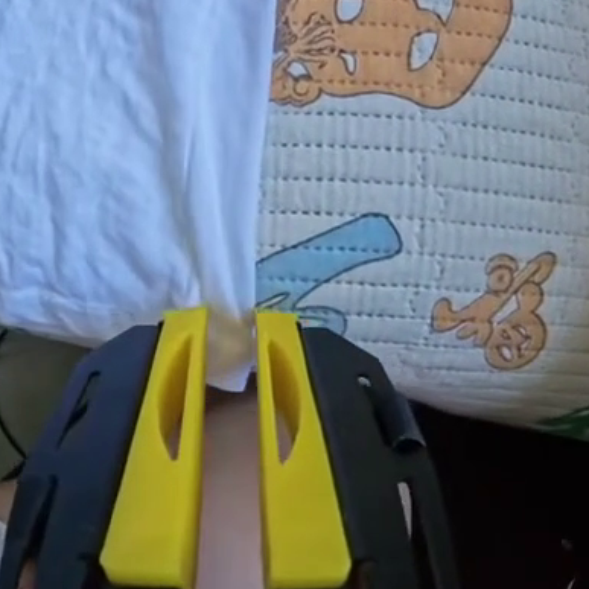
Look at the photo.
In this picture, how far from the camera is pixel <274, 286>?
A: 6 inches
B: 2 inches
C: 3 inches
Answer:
A: 6 inches
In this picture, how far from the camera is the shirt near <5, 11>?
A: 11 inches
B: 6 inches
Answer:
B: 6 inches
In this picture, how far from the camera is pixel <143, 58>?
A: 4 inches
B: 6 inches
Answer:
B: 6 inches
